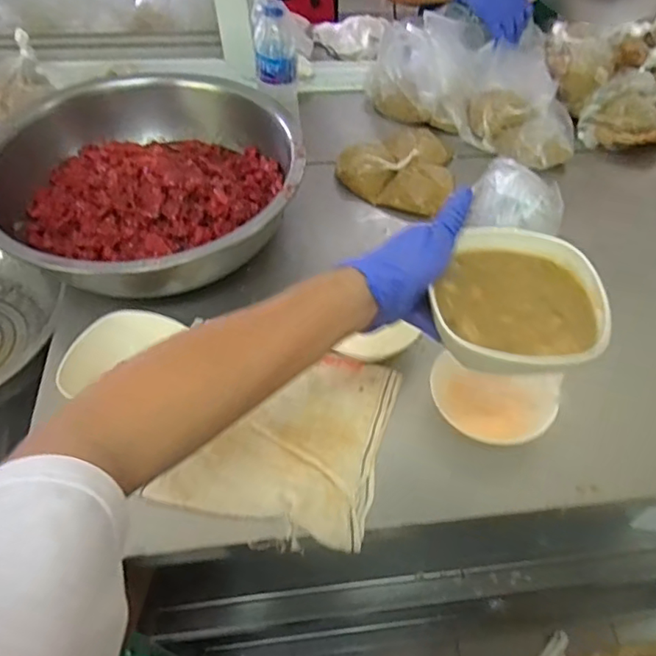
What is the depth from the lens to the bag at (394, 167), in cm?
89.5
